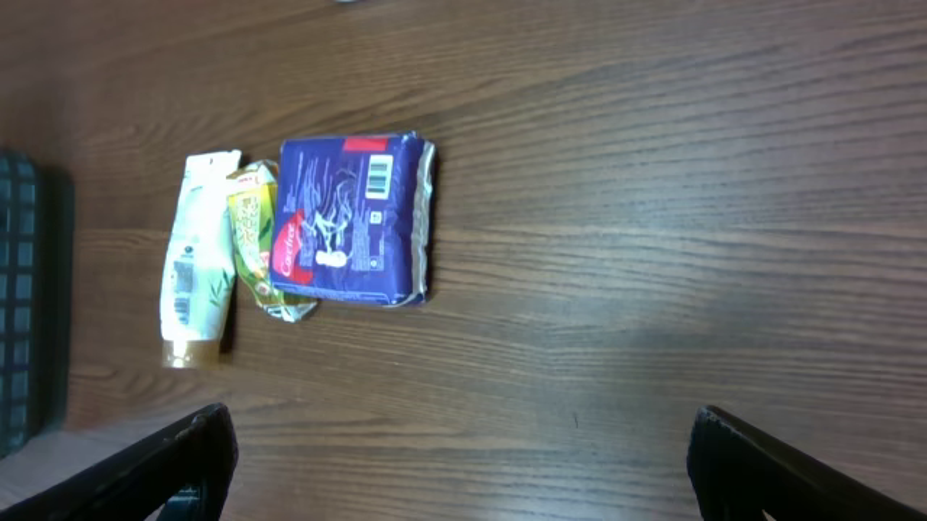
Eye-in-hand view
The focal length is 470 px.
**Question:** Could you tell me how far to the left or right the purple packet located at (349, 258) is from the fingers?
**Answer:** left 8.5 centimeters

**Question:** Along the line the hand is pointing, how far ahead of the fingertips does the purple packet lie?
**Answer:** 25.1 centimeters

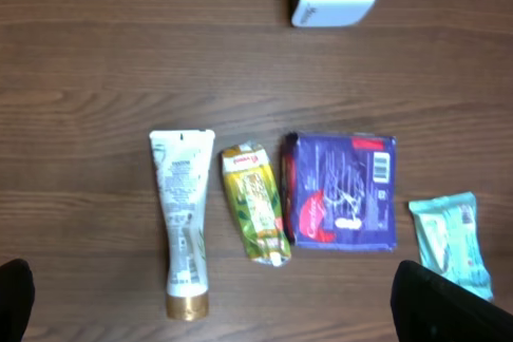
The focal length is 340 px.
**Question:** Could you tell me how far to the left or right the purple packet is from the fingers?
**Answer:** right 14.2 centimeters

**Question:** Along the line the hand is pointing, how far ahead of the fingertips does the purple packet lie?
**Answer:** 25.5 centimeters

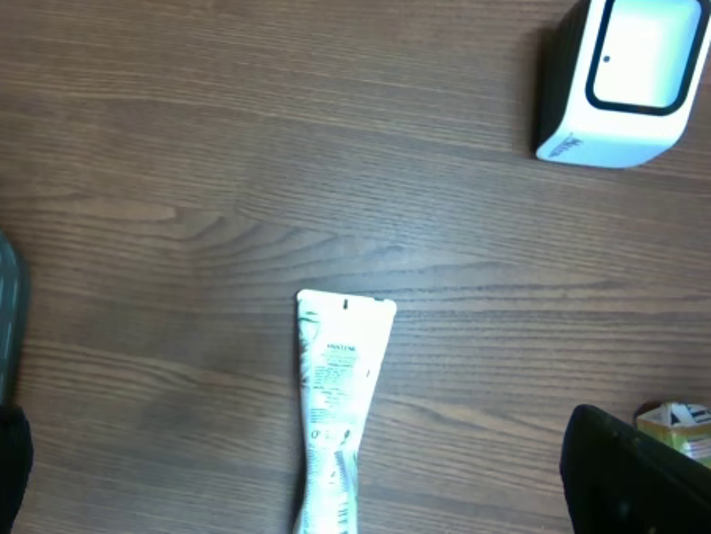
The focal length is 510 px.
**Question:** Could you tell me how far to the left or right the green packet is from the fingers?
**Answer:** right 29.8 centimeters

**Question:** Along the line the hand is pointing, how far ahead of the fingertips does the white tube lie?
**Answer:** 25.9 centimeters

